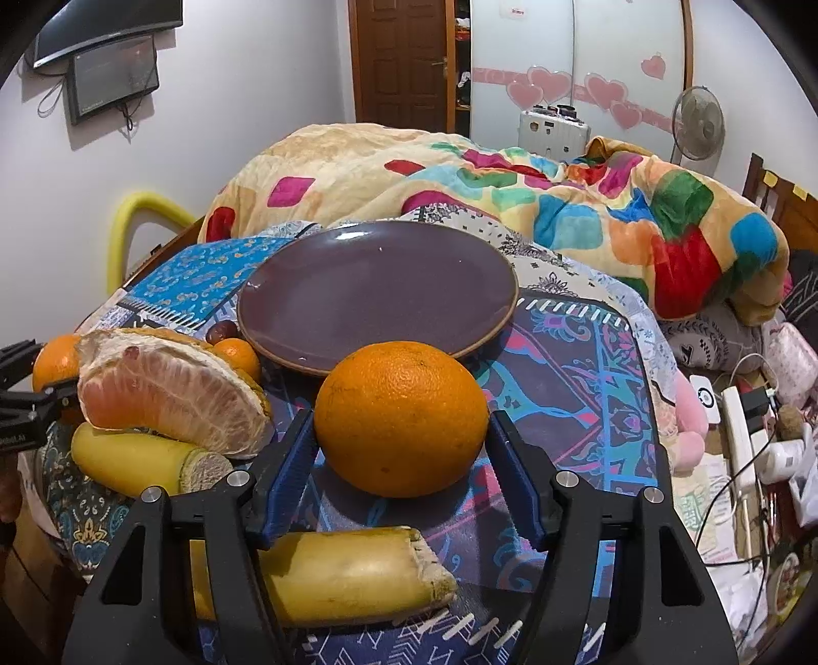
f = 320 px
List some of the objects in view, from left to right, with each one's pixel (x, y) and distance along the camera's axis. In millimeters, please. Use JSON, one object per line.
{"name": "peeled pomelo segment", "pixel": [174, 387], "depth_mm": 114}
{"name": "small brown fruit", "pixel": [221, 330], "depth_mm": 188}
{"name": "dark purple plate", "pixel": [323, 297], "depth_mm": 222}
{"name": "yellow foam tube", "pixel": [378, 574], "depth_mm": 75}
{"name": "colorful blanket", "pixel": [661, 259], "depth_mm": 352}

